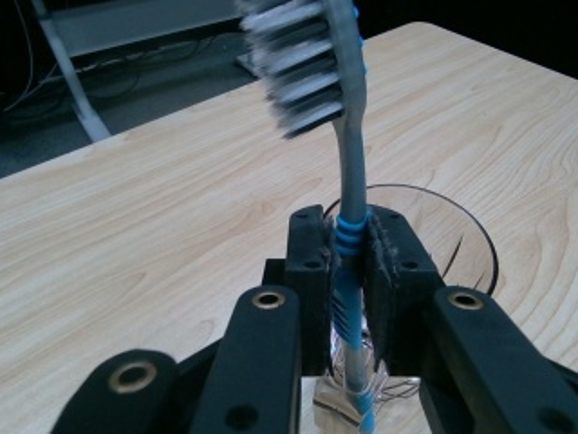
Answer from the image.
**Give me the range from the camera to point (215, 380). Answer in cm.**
roughly 5.4 cm

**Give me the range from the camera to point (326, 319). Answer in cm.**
roughly 8.1 cm

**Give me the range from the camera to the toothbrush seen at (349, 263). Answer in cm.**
roughly 9.9 cm

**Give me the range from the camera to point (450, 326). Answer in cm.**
roughly 6.4 cm

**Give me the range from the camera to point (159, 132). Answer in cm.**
roughly 39.6 cm

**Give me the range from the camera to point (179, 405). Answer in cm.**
roughly 6.0 cm

